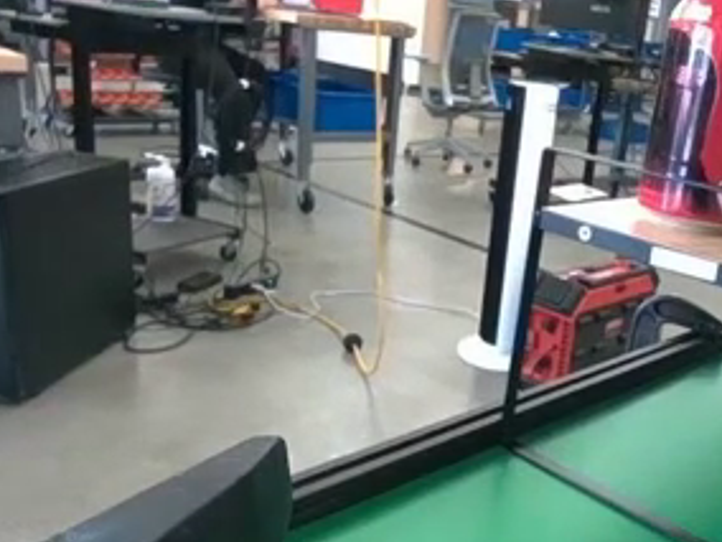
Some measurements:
Point [296, 171] sits 3.93 m from the camera.
Relative to the camera, point [542, 103] sits at a depth of 2.34 m.
Judging by eye, point [92, 405] is 2.16 m from the camera.
In terms of distance to the camera, between point [418, 207] and point [354, 268] the larger belongs to point [418, 207].
In this image, the depth of point [339, 57] is roughly 4.12 m.
Relative to the camera, point [184, 382] sits at a depth of 2.31 m.
Point [296, 171] lies at a distance from point [542, 103] of about 1.78 m.
